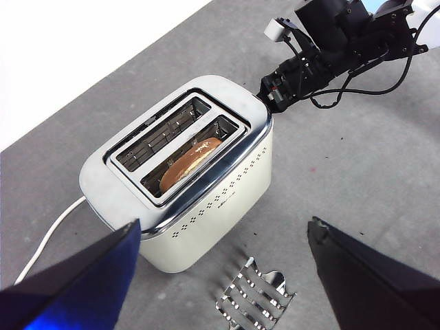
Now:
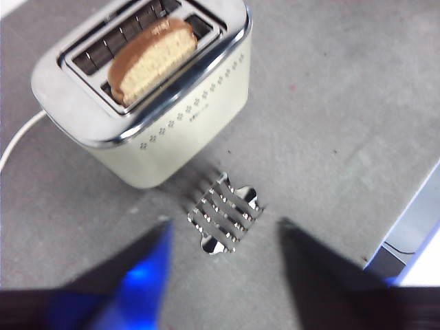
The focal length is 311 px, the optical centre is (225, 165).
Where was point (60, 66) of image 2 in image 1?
[106, 163]
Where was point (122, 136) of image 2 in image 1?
[157, 227]
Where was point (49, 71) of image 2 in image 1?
[95, 168]
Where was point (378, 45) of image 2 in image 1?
[392, 128]
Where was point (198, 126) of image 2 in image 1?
[225, 212]
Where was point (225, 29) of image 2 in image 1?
[249, 127]
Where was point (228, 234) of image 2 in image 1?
[256, 323]
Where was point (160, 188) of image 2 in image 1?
[188, 272]
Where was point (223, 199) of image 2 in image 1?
[250, 285]
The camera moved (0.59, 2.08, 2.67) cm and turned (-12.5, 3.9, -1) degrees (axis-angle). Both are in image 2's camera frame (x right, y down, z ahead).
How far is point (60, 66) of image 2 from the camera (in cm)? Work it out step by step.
Match in image 1: (106, 163)
Lens distortion: small
With the camera's turn undone = (106, 163) rotated by (12.5, -3.9, 1) degrees = (78, 90)
Shift in y = 90 - 66 = 24 px
Pixels from centre = 90 - 165 = -75 px
Depth = (focal length × move down - pixels from centre × move ahead) / shift = (311 × 2.08 - (-75) × 2.67) / 24 = (646.88 - (-200.25)) / 24 = 847.13 / 24 = 35.3 cm
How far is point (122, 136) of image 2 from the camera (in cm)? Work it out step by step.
Match in image 1: (157, 227)
Lens distortion: small
With the camera's turn undone = (157, 227) rotated by (12.5, -3.9, 1) degrees = (135, 157)
Shift in y = 157 - 136 = 21 px
Pixels from centre = 157 - 165 = -8 px
Depth = (focal length × move down - pixels from centre × move ahead) / shift = (311 × 2.08 - (-8) × 2.67) / 21 = (646.88 - (-21.36)) / 21 = 668.24 / 21 = 31.8 cm
